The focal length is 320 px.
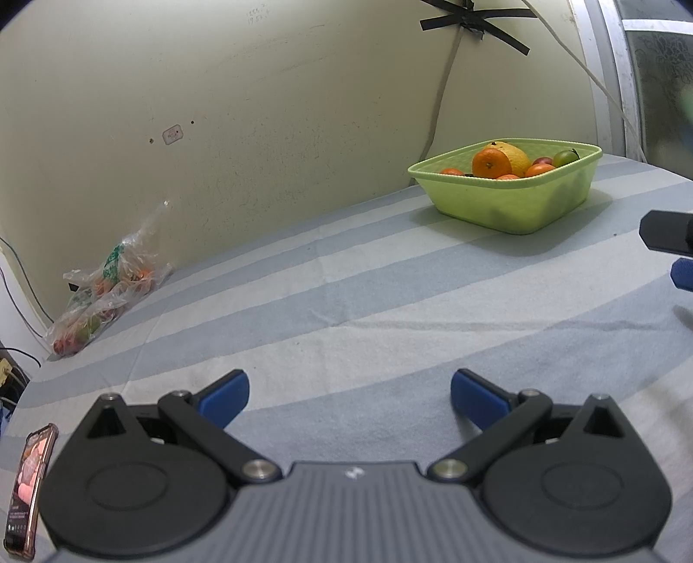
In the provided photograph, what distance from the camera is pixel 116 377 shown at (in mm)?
252

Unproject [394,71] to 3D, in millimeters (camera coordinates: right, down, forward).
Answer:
(58, -322, 378)

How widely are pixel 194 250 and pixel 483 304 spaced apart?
46.2cm

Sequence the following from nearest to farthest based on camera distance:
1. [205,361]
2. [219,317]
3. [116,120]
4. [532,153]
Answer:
[205,361]
[219,317]
[532,153]
[116,120]

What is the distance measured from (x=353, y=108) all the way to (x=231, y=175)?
0.667 ft

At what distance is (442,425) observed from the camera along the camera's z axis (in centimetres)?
13.0

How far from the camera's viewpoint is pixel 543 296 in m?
0.172

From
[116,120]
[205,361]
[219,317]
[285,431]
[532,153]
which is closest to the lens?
[285,431]

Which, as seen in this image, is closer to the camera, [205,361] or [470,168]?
[205,361]

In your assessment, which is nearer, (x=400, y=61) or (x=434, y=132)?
(x=400, y=61)

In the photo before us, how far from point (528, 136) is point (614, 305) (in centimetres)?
42.9

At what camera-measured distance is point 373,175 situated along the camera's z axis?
0.460 m

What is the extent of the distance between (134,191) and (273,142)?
246 millimetres

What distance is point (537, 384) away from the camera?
5.05 inches

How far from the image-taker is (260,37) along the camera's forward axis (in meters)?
0.327

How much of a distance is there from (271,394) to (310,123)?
0.381 m

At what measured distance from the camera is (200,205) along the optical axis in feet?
1.470

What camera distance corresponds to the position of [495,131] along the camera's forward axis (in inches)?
17.01

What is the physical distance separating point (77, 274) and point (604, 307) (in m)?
0.647

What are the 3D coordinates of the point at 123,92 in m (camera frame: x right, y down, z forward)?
(-0.359, -0.316, 0.325)

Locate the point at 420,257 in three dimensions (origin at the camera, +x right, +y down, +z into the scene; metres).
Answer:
(0.054, -0.031, 0.258)

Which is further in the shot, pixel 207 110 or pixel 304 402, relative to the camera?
pixel 207 110

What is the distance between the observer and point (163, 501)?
0.043 m
